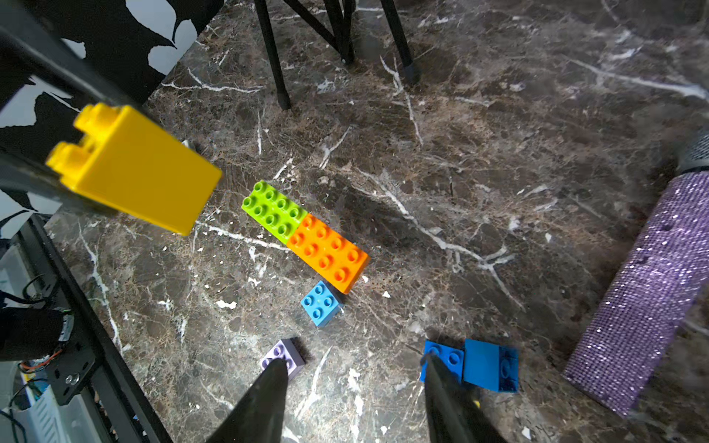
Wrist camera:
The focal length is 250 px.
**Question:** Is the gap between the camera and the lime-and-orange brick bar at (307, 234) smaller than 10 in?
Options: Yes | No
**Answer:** Yes

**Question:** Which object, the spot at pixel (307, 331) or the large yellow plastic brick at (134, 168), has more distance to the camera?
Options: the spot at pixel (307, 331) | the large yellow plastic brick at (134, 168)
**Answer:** the spot at pixel (307, 331)

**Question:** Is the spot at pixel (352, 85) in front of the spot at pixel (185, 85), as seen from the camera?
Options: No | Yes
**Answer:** Yes

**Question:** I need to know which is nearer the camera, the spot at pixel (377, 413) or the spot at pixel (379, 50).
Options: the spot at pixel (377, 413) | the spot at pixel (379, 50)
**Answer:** the spot at pixel (377, 413)

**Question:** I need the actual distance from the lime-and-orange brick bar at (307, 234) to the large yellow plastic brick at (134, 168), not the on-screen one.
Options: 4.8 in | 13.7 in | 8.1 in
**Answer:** 4.8 in

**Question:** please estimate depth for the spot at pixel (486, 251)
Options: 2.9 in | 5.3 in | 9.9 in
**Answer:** 9.9 in

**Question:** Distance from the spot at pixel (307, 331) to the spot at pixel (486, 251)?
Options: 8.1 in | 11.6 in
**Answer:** 8.1 in

